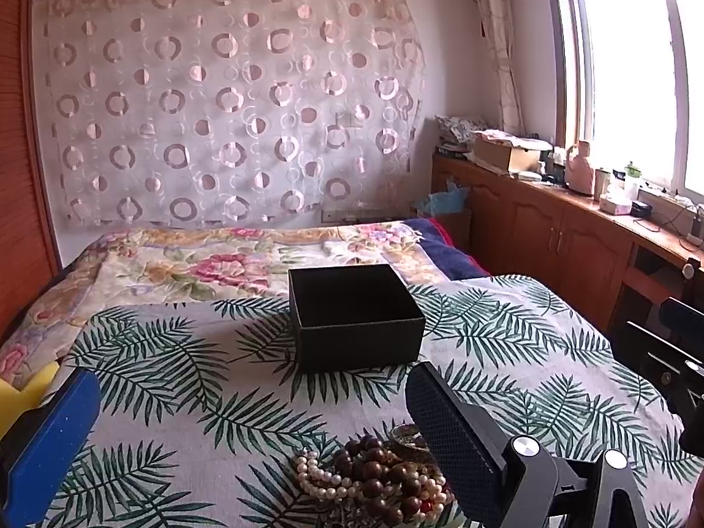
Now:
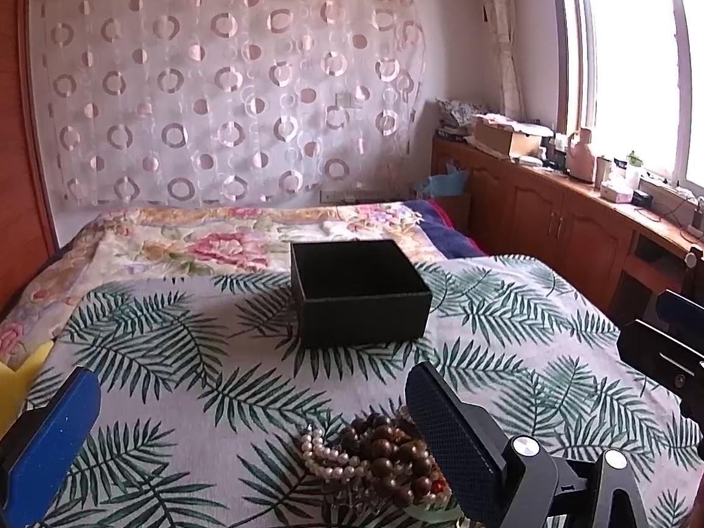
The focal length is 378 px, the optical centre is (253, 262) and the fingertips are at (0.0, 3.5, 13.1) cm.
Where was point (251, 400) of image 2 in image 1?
[249, 423]
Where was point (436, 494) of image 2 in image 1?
[426, 513]
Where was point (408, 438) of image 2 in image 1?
[399, 460]
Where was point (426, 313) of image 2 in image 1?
[420, 337]
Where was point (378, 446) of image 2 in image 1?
[369, 467]
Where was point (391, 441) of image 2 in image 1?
[382, 463]
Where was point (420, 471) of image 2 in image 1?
[410, 492]
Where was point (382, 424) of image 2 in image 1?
[374, 446]
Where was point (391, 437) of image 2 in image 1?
[382, 459]
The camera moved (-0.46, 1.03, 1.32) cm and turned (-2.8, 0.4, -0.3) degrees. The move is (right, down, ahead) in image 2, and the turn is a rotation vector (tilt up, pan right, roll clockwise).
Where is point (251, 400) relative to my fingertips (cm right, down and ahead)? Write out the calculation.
Match in image 1: (249, 423)
Lens distortion: small
Corrected for the turn = (249, 423) rotated by (2.8, -0.4, 0.3) degrees = (246, 402)
Shift in x = 246 - 251 = -5 px, too small to triangulate
Estimated depth ≈ 30.3 cm
Right of the camera ≈ -0.1 cm
Down from the camera ≈ 11.6 cm
Offset = (right, down, depth) - fingertips = (-0.1, 11.6, 30.3) - (0.0, 3.5, 13.1) = (-0.1, 8.1, 17.2) cm
Between the fingers? no
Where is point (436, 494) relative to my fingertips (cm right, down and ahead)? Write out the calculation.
Match in image 1: (426, 513)
Lens distortion: significant, but it mostly cancels in the depth
Corrected for the turn = (426, 513) rotated by (2.8, -0.4, 0.3) degrees = (416, 487)
Shift in x = 416 - 436 = -20 px
Pixels from centre = 416 - 253 = 163 px
Depth = (focal length * move right - pixels from centre * move ahead) / shift = (378 * (-0.46) - 163 * 1.32) / (-20) = (-173.88 - 215.16) / (-20) = -389.04 / (-20) = 19.5 cm
Right of the camera ≈ 12.3 cm
Down from the camera ≈ 15.6 cm
Offset = (right, down, depth) - fingertips = (12.3, 15.6, 19.5) - (0.0, 3.5, 13.1) = (12.3, 12.1, 6.4) cm
Between the fingers? no
